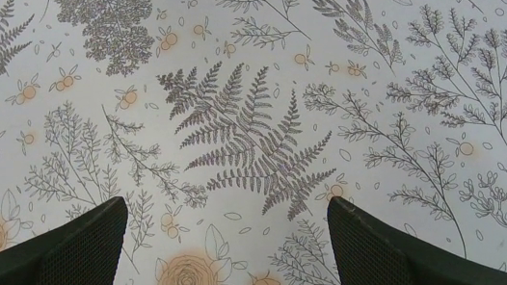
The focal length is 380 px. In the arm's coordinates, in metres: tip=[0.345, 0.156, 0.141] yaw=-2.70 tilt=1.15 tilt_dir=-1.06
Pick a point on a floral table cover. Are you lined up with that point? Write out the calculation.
Floral table cover: at (232, 76)
Going straight down, the gripper lands at: (253, 232)
Gap right in the image ≈ -0.014 m
Gap up in the image ≈ 0.122 m
Image right, in the arm's axes = (cos(yaw), sin(yaw)) = (cos(-2.70), sin(-2.70)) = (-0.904, -0.427)
Image up, in the arm's axes = (-sin(yaw), cos(yaw)) = (0.427, -0.904)
Move = gap right × image right + gap up × image up = -0.014 × (-0.904, -0.427) + 0.122 × (0.427, -0.904) = (0.065, -0.104) m
New position = tip + move = (0.345, 0.156) + (0.065, -0.104) = (0.410, 0.052) m
Length of the move = √(0.065² + (-0.104)²) = 0.123 m
Lined up (within 0.02 m)? 0.123 ≥ 0.02, so no
